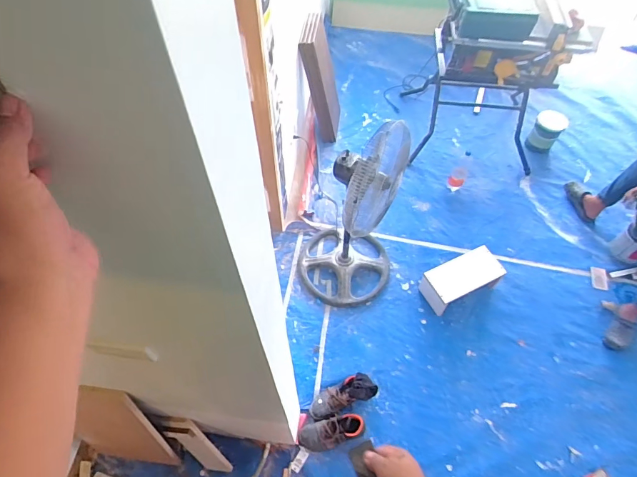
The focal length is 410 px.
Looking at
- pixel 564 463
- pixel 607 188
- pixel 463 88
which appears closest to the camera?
pixel 564 463

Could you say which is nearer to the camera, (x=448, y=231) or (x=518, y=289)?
(x=518, y=289)

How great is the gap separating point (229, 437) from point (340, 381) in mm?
495

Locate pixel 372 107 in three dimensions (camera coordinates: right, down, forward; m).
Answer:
(0.370, -0.899, 2.792)

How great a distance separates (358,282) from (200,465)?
1030mm

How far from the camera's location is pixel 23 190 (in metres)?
0.231

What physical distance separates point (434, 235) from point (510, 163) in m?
0.760

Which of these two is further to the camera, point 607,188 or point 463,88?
point 463,88

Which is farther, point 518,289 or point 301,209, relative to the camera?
point 301,209

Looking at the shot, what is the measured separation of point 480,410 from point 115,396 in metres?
1.368

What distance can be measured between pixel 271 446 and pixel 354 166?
1155mm

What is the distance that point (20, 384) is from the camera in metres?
0.219

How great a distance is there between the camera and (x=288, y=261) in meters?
2.157

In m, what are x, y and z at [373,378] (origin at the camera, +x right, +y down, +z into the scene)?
(0.245, 0.619, 1.805)

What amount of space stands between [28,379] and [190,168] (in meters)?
0.159

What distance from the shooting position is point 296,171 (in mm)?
2441

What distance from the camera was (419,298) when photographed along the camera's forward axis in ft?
6.434

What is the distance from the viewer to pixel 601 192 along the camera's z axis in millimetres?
2109

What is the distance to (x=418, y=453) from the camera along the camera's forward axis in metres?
1.624

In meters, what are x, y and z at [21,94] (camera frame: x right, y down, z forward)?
(-0.187, -0.091, 0.256)

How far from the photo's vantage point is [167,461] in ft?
5.254

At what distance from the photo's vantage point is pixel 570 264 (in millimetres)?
2007

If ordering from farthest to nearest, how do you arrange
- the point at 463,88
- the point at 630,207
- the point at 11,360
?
the point at 463,88, the point at 630,207, the point at 11,360
